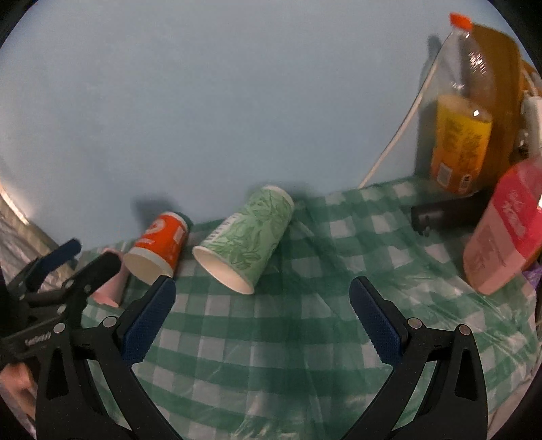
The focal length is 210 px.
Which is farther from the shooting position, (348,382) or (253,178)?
(253,178)

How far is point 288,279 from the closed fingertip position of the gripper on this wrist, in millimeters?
123

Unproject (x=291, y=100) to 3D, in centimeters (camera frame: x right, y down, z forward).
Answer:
(3.4, -14.0, 21.5)

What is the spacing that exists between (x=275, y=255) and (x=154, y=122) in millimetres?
244

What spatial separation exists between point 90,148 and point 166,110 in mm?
170

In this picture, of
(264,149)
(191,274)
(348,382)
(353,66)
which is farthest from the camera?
(191,274)

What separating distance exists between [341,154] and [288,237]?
0.452ft

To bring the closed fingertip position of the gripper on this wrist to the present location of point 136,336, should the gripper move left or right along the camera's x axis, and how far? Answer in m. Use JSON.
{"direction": "left", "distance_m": 0.050}

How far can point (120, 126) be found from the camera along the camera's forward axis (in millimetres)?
229

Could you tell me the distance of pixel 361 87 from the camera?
193mm

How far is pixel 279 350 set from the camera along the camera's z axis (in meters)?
0.187

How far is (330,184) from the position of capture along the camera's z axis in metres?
0.304

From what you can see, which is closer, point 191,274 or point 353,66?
point 353,66

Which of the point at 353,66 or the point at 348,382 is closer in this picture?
the point at 348,382

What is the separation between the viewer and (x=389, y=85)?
18.4cm

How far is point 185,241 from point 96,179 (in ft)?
0.720

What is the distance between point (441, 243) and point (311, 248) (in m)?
0.177

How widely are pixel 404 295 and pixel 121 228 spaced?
1.738ft

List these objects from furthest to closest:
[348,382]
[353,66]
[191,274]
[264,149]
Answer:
[191,274] > [264,149] > [353,66] > [348,382]

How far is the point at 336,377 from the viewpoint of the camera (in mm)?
149

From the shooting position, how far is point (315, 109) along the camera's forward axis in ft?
0.728

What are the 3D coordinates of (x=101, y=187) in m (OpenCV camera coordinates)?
(-0.314, -0.062, 0.312)

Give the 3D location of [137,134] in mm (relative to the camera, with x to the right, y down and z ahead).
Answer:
(-180, -122, 243)

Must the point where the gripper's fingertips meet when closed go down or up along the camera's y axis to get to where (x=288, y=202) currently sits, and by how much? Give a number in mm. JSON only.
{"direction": "up", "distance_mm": 60}

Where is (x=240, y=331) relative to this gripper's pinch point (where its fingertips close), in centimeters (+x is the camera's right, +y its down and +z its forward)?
(-2.8, 9.2, 8.6)

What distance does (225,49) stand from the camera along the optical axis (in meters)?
0.169

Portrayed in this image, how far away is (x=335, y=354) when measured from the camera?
0.166m
